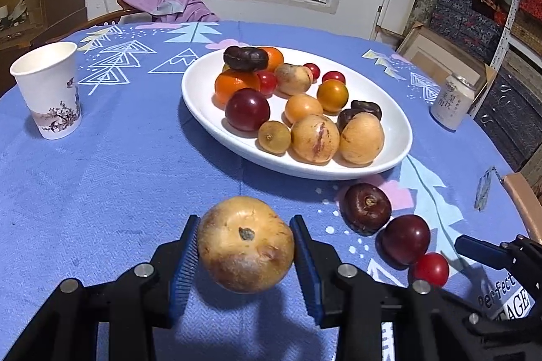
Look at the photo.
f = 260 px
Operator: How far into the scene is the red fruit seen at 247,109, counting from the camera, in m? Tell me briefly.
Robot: Approximately 0.216 meters.
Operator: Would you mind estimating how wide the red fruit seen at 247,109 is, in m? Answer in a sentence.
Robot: I'd estimate 0.039 meters.
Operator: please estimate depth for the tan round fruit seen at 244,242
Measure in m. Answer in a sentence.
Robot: Its depth is about 0.098 meters.
